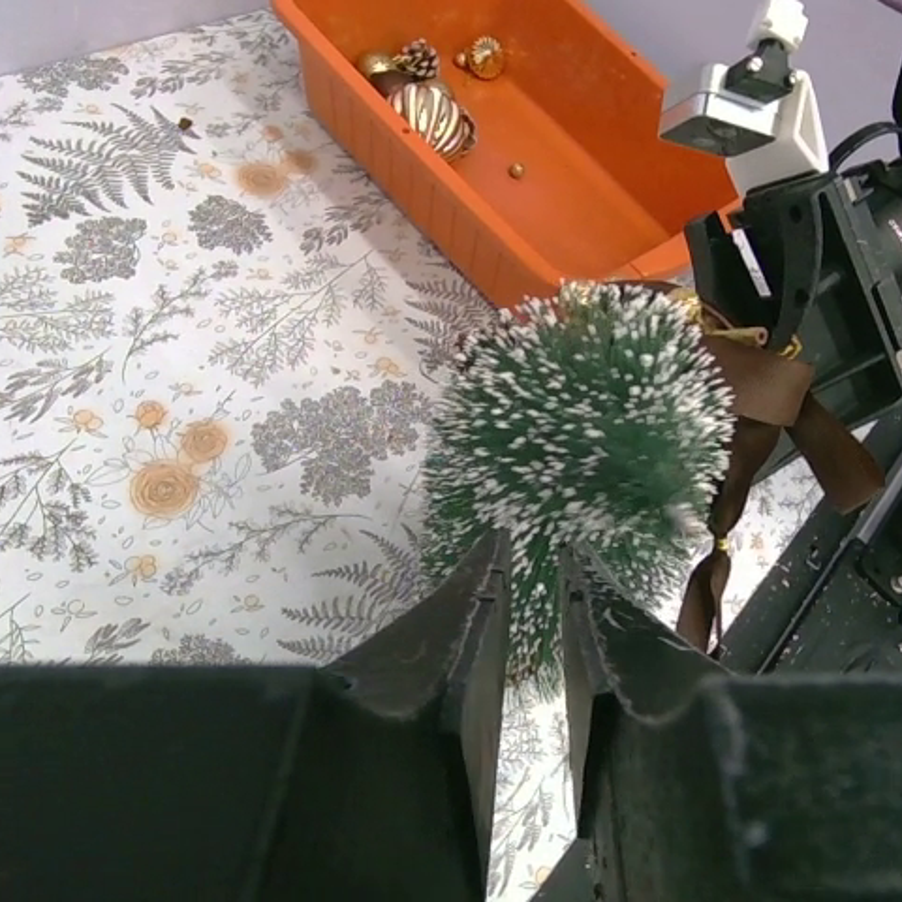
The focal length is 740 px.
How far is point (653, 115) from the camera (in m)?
0.680
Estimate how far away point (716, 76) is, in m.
0.298
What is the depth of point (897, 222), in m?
0.320
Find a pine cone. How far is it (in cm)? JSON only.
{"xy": [416, 61], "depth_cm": 67.3}
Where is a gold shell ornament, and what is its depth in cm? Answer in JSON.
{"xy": [429, 111], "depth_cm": 59.5}
